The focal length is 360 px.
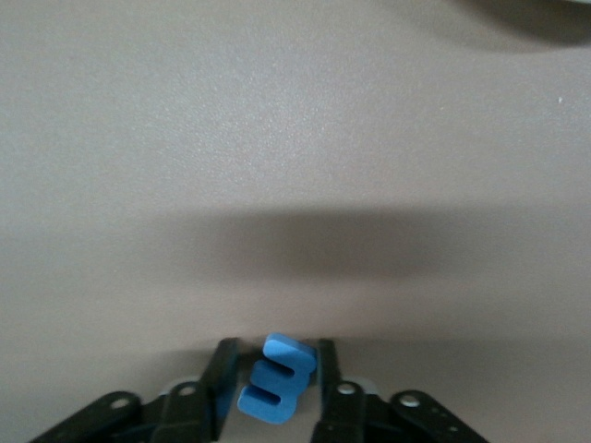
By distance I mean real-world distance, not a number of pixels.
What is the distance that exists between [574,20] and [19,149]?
0.763 ft

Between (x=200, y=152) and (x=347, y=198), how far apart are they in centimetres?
6.4

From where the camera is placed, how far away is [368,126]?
0.147 m

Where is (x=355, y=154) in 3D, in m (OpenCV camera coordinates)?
(0.024, -0.029, 0.149)

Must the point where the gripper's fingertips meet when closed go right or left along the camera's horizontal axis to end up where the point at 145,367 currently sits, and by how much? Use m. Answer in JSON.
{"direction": "left", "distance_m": 0.058}

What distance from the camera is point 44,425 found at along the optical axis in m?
0.162

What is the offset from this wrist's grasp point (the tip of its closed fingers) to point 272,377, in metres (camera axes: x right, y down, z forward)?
(-0.001, 0.003, -0.011)

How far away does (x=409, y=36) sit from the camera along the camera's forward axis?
0.470 feet

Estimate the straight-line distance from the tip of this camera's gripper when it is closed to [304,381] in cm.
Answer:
1.7

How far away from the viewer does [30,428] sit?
0.162 m

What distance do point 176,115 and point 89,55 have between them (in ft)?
0.140

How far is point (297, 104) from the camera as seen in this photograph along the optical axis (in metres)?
0.146

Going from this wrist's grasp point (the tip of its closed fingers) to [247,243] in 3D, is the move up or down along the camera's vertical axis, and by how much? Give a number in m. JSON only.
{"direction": "up", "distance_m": 0.055}

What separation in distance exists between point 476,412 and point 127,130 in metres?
0.197

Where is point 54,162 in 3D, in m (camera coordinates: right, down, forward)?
(-0.103, -0.026, 0.149)

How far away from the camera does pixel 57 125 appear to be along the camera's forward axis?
148 mm

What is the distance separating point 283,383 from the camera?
0.154m

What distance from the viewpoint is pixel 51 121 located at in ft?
0.485

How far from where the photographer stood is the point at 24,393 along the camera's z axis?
160mm

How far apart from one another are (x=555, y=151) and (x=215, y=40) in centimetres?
14.8

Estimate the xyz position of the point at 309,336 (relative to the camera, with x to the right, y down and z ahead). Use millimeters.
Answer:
(5, 49, 158)

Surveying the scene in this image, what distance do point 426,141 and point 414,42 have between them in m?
0.040
